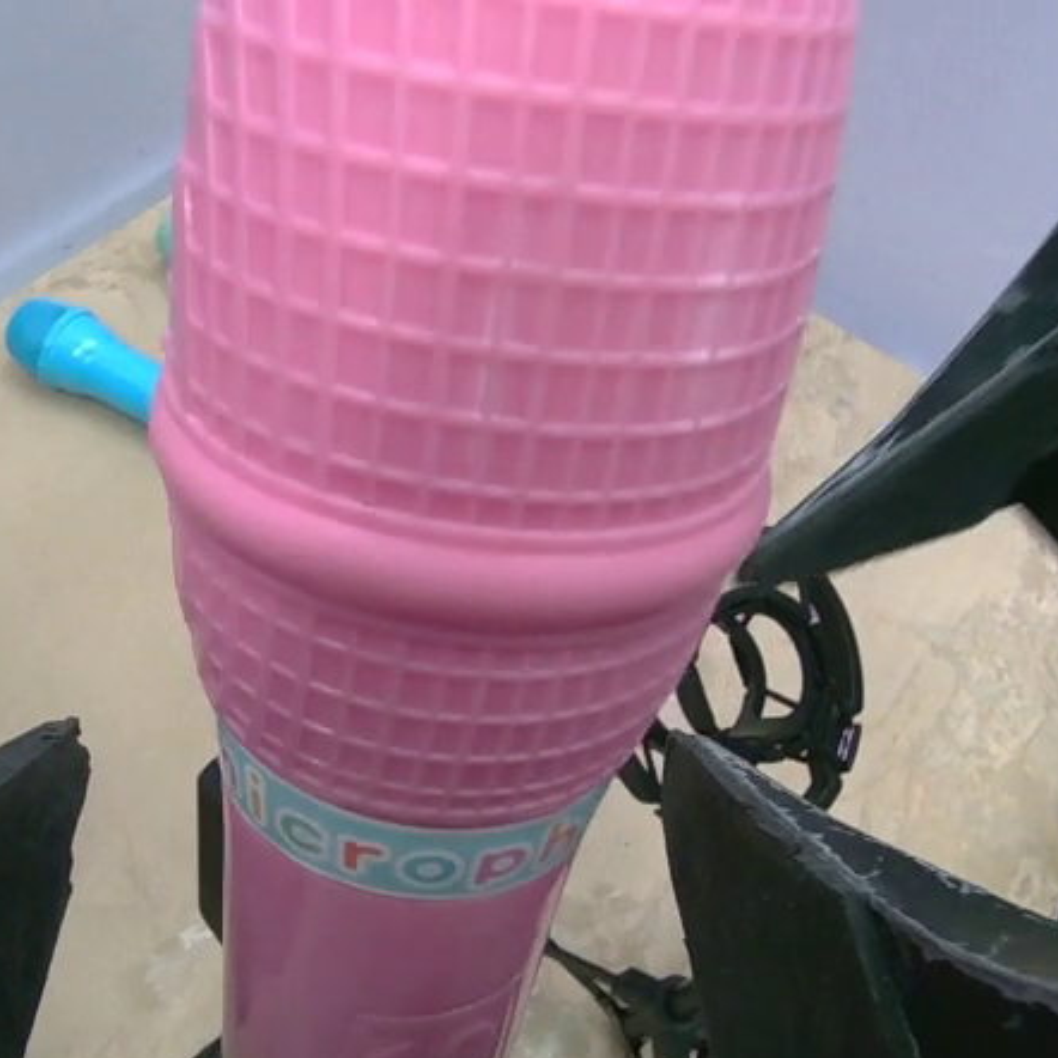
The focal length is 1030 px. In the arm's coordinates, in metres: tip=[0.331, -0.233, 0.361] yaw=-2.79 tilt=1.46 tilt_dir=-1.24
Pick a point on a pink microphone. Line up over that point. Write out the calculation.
Pink microphone: at (501, 192)
Going straight down, the gripper lands at: (374, 752)
Error right in the image ≈ -0.001 m
Error up in the image ≈ -0.007 m, ignoring height (the point only appears above the landing spot because of the viewpoint)
Image right, in the arm's axes = (cos(yaw), sin(yaw)) = (cos(-2.79), sin(-2.79)) = (-0.939, -0.344)
Image up, in the arm's axes = (-sin(yaw), cos(yaw)) = (0.344, -0.939)
Move = error right × image right + error up × image up = -0.001 × (-0.939, -0.344) + (-0.007) × (0.344, -0.939) = (-0.001, 0.007) m
Goal = tip + move = (0.331, -0.233) + (-0.001, 0.007) = (0.330, -0.226) m
Distance to move = √((-0.001)² + 0.007²) = 0.007 m
Already lined up (within 0.02 m)? 0.007 < 0.02, so yes
